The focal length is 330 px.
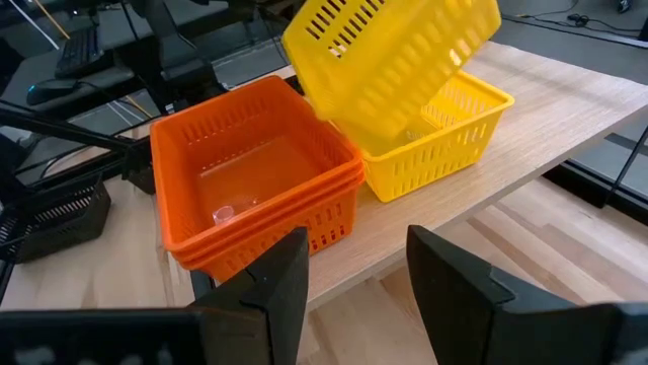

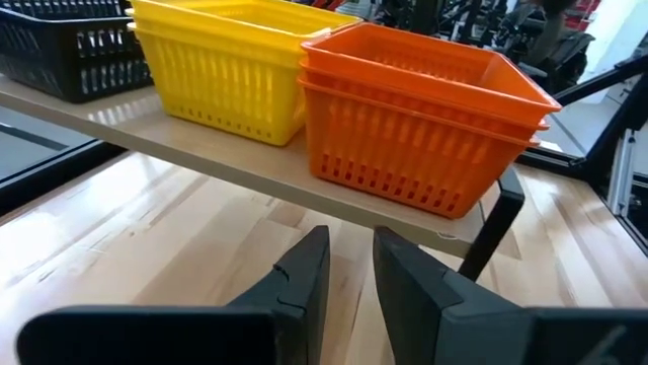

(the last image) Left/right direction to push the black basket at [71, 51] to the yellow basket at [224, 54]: right.
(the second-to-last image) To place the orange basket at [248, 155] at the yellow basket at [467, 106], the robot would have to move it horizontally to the right in the image.
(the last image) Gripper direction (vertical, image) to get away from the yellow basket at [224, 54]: down.
